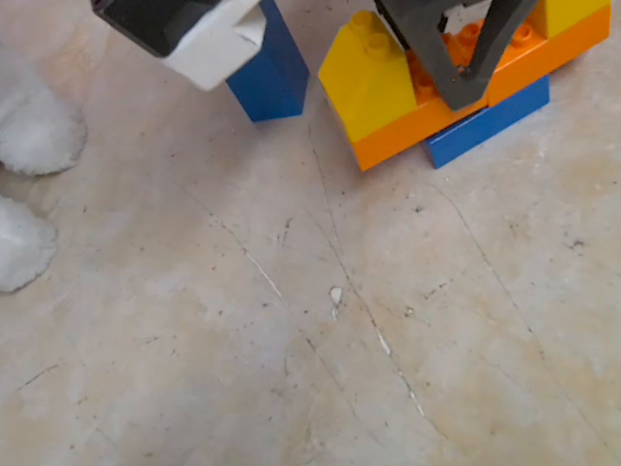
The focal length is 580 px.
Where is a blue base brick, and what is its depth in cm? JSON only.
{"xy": [489, 119], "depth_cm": 27.3}
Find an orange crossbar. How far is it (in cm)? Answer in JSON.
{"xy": [420, 114], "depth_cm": 25.1}
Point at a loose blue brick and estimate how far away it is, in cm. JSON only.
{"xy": [268, 71], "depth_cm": 30.6}
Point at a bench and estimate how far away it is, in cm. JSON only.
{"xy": [420, 396], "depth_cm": 22.8}
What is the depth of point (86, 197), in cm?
34.5
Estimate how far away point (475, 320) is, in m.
0.237
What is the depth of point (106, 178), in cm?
34.8
